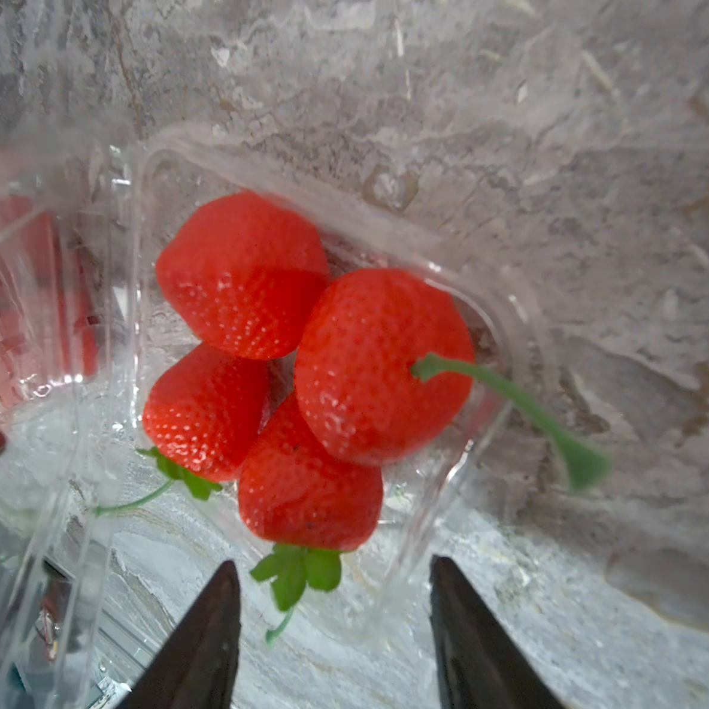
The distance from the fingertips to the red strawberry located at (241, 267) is 7 cm.
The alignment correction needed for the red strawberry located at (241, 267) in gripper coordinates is 2 cm left and 6 cm up.
